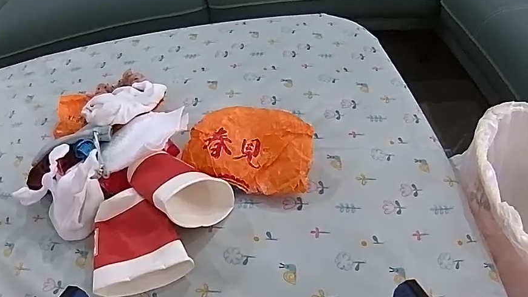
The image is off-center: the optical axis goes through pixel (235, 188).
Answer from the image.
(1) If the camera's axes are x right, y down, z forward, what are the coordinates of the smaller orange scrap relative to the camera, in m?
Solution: -0.222, -0.083, 0.443
